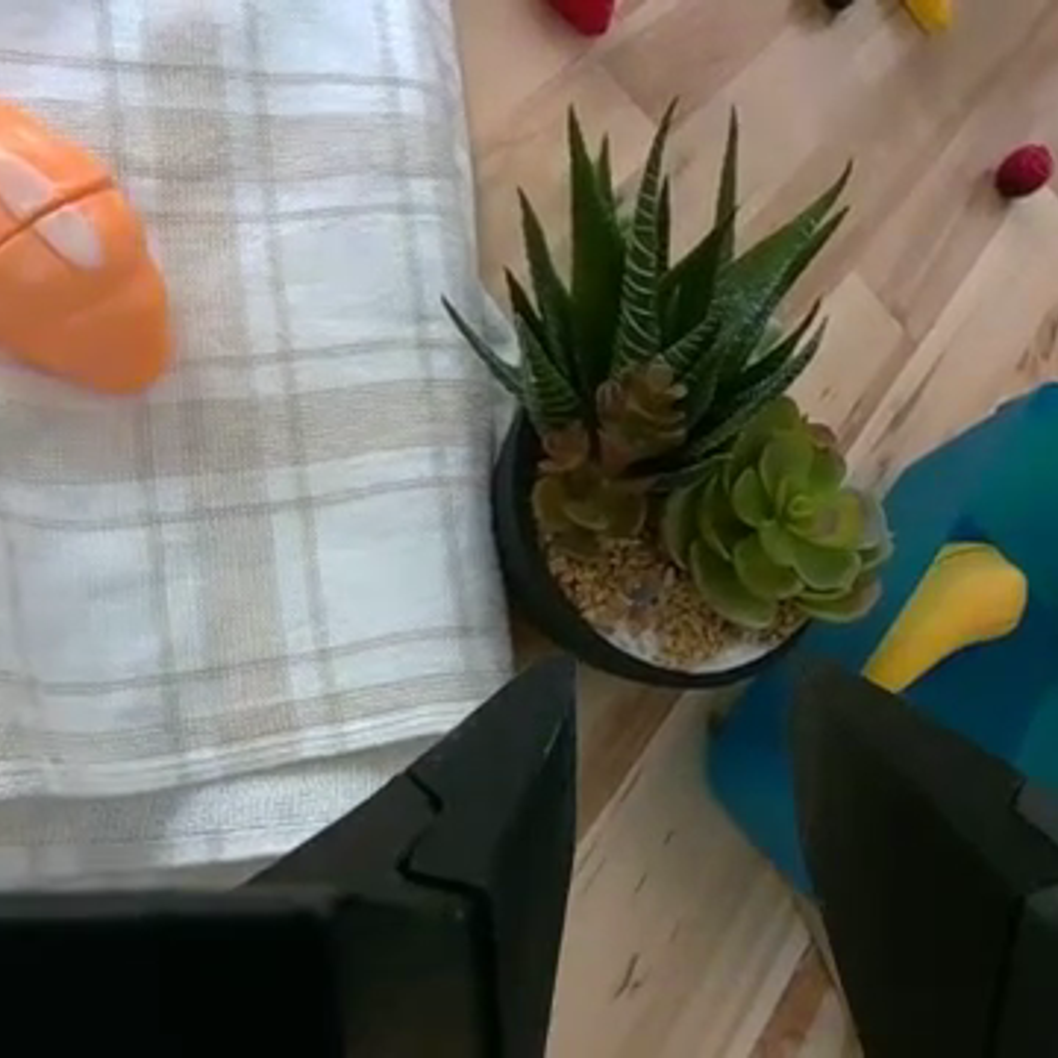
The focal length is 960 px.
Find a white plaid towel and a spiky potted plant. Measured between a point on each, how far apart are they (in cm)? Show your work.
White plaid towel: pixel (80, 627), depth ≈ 21.4 cm
Spiky potted plant: pixel (686, 530), depth ≈ 24.7 cm
Gap in the image plane ≈ 14.1 cm
Depth gap = 24.7 - 21.4 = 3.3 cm
Straight-line distance = √(gap in the image plane² + depth gap²) = √(14.1² + 3.3²) = 14.5 cm
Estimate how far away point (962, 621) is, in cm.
33.7
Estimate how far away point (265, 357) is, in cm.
25.2
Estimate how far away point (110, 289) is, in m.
0.21
